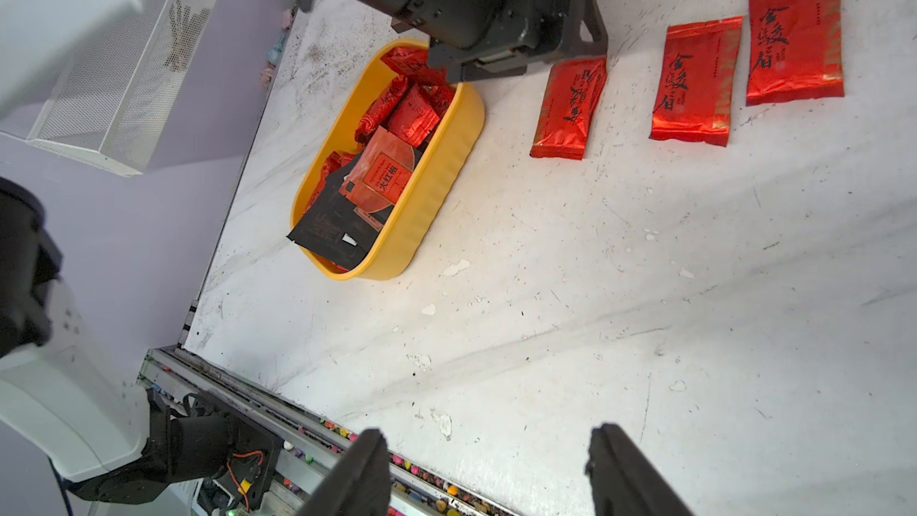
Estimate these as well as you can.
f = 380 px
Question: Say whether the arm needs to shift left or right to align with the yellow storage box at pixel 460,127.
Answer: left

Question: From the wrist cam's point of view, where is the red-and-black tea bag at pixel 577,77 relative to the gripper's aim, horizontally and vertically?
Answer: 3 inches right / 2 inches up

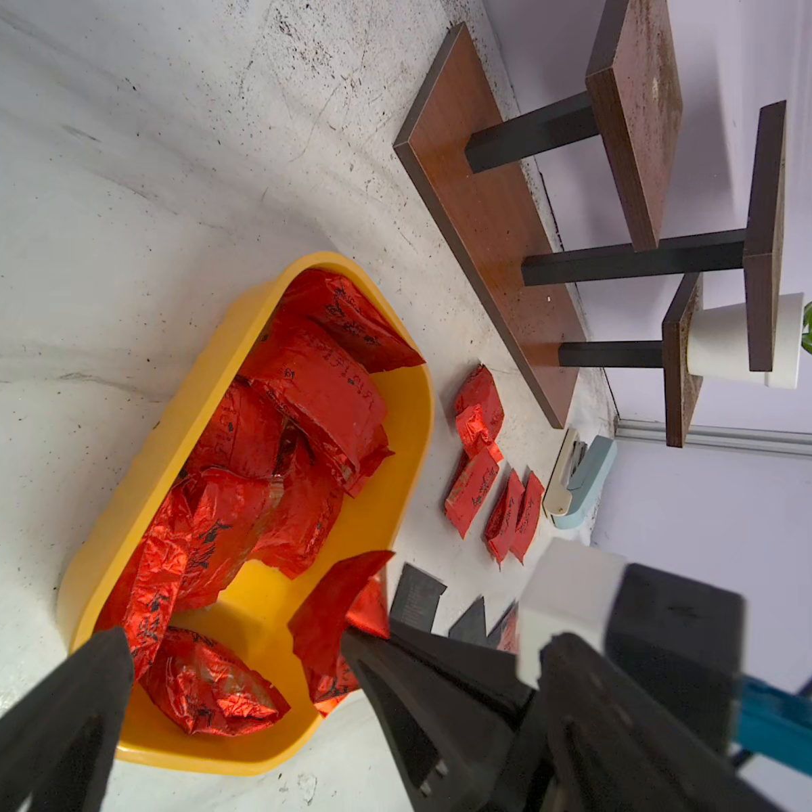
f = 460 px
Question: Say whether the arm needs to shift left or right to align with the red bag at pixel 201,686.
Answer: left

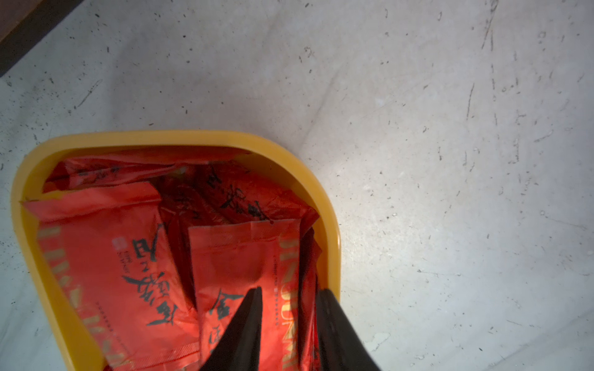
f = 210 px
Question: Say whether the arm needs to shift left or right to align with the red tea bag at pixel 128,165.
Answer: left

